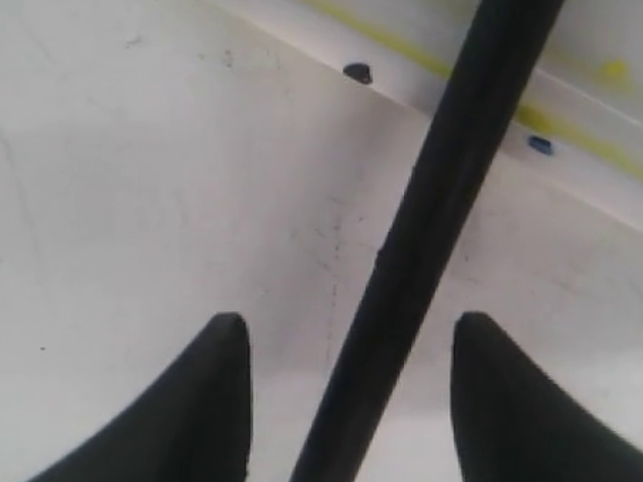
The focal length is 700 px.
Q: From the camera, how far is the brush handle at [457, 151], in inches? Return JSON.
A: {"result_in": 4.3}
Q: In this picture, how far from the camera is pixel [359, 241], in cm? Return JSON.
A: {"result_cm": 14.0}
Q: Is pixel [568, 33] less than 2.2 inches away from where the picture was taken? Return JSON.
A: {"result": false}
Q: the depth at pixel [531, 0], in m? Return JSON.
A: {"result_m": 0.103}
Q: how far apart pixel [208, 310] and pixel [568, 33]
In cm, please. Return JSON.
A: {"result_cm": 9.0}
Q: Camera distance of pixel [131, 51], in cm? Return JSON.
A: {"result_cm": 14.2}
